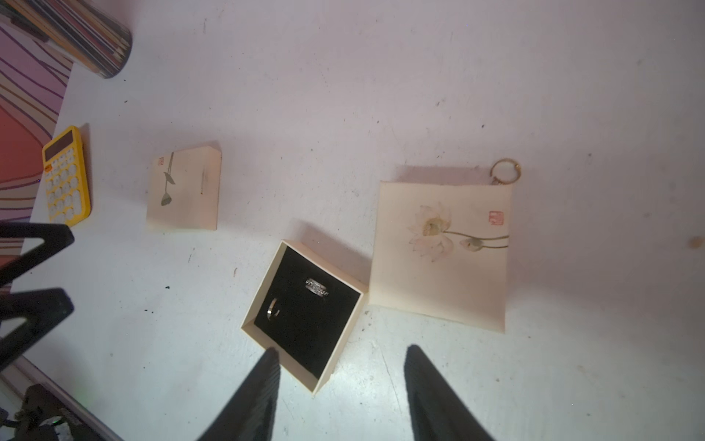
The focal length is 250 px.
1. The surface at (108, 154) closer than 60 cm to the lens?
yes
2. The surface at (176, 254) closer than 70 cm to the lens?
yes
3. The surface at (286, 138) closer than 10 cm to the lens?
no
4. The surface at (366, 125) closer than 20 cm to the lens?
no
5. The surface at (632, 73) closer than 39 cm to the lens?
yes
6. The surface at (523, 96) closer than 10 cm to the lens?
no
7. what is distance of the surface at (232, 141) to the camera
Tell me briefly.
Depth: 29.7 cm.
